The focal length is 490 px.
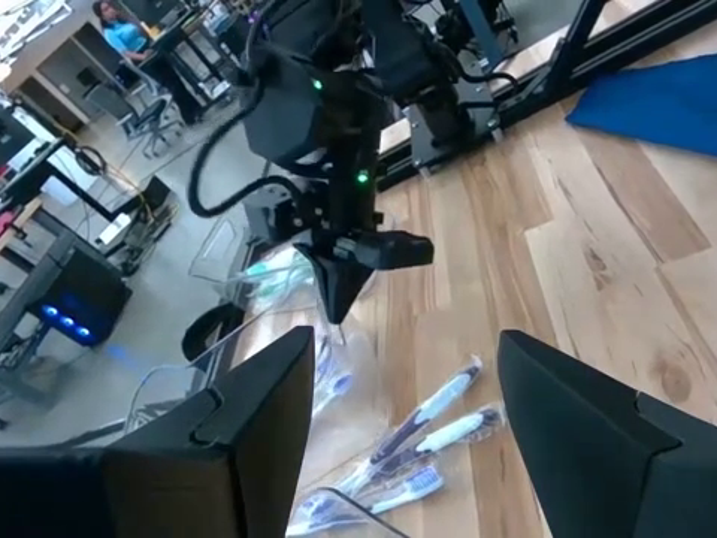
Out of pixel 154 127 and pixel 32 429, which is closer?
pixel 32 429

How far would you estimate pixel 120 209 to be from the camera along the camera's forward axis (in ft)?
13.683

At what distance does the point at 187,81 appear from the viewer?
5269mm

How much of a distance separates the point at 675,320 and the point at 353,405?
0.290 m

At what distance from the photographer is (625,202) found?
0.446m

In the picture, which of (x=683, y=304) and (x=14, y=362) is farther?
(x=14, y=362)

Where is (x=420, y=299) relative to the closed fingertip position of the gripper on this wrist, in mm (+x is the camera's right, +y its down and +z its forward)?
(55, 13, 413)

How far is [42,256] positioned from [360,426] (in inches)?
140.36

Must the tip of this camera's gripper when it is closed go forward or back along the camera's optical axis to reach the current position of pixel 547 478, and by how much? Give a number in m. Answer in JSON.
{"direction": "back", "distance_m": 0.025}

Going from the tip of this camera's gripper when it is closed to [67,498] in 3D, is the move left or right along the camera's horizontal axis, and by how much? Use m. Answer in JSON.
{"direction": "left", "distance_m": 0.033}

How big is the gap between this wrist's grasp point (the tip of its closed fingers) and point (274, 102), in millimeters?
275

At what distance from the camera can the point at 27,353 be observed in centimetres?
310.9

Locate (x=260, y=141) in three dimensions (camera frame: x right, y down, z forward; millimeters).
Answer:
(-70, -92, 349)

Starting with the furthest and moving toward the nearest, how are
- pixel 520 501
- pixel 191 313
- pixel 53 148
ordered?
1. pixel 53 148
2. pixel 191 313
3. pixel 520 501

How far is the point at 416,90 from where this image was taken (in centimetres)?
59.6

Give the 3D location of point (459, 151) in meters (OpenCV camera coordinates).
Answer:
(0.135, -0.157, 0.646)

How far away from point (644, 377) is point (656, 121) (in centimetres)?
28.2

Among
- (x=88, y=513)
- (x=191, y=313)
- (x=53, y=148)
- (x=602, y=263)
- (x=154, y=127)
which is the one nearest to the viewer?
(x=88, y=513)

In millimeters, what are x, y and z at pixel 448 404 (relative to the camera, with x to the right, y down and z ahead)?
(78, 116, 415)

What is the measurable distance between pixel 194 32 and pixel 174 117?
92.6cm

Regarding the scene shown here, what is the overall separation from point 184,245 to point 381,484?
3.486 meters

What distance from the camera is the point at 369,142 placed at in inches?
15.63

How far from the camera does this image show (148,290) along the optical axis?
344.9 cm

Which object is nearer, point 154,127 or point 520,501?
point 520,501

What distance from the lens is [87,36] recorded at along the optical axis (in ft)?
16.200

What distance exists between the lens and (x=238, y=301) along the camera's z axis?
0.698m

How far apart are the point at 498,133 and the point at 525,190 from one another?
0.119 metres
